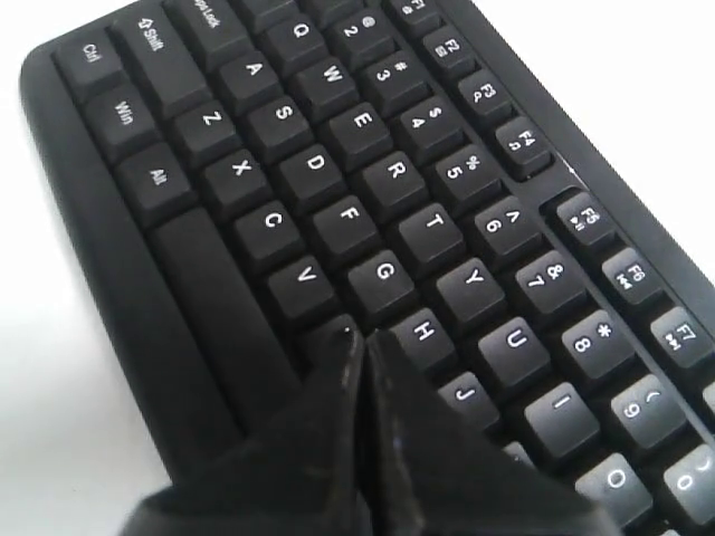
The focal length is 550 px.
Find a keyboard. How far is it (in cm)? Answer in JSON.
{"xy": [279, 173], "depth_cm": 15.6}
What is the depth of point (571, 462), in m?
0.13
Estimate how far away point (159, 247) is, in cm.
15.2
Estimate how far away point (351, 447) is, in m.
0.07
